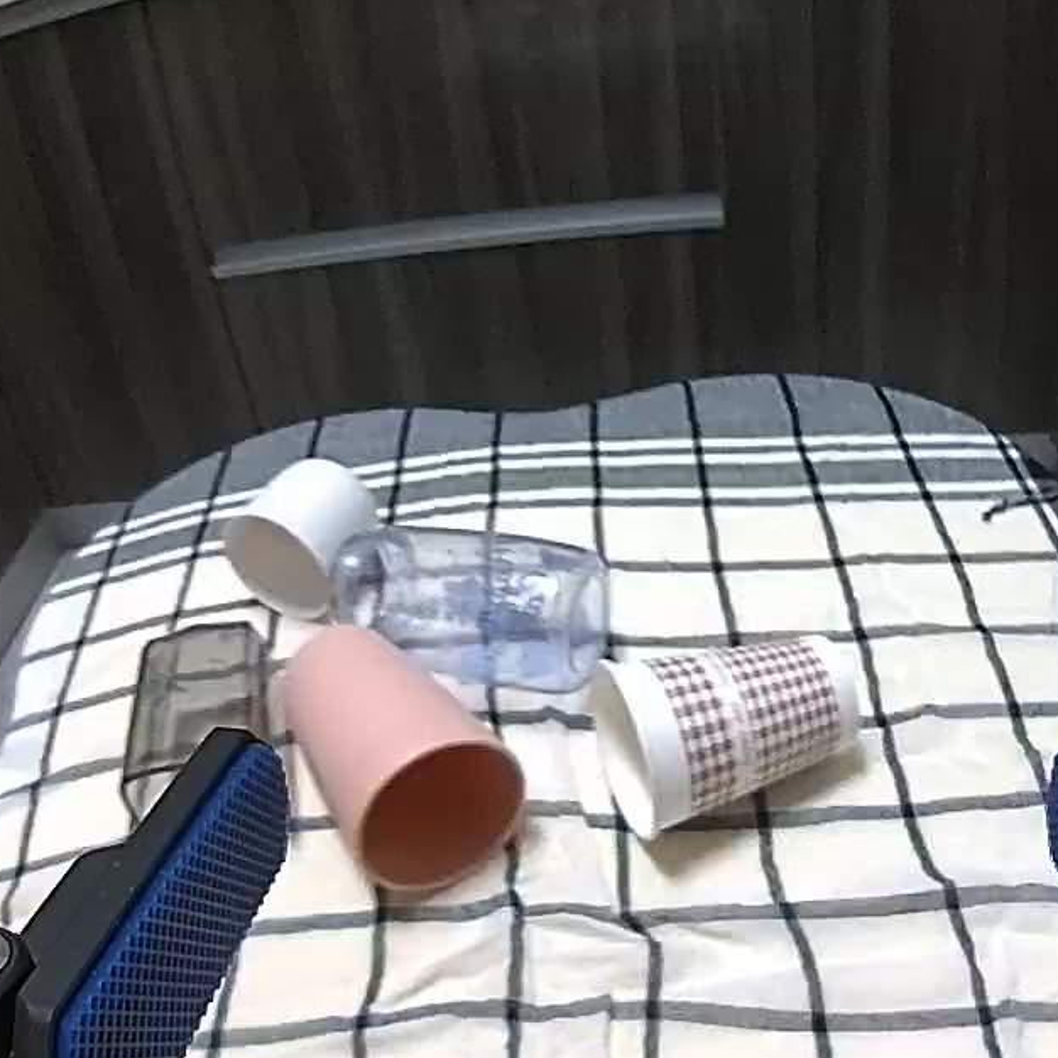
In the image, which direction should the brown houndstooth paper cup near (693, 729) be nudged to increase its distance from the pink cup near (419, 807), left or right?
right
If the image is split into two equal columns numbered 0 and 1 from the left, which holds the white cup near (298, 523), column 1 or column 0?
column 0
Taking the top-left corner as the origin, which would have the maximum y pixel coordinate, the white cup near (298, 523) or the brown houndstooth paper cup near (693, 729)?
the brown houndstooth paper cup
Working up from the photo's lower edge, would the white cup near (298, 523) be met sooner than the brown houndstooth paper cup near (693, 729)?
no
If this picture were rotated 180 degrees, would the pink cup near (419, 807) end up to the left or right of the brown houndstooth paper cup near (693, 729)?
right
